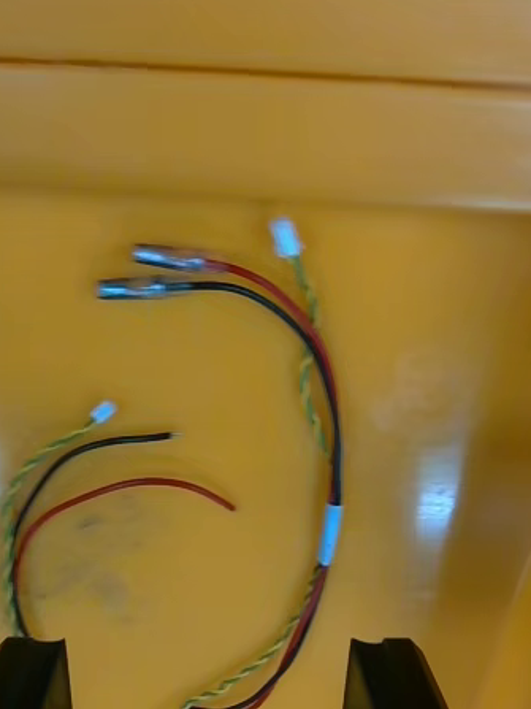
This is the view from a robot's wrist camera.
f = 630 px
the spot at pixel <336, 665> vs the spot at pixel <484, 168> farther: spot at pixel <336, 665>
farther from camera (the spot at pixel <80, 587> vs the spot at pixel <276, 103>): spot at pixel <80, 587>
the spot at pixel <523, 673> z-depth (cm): 20.6
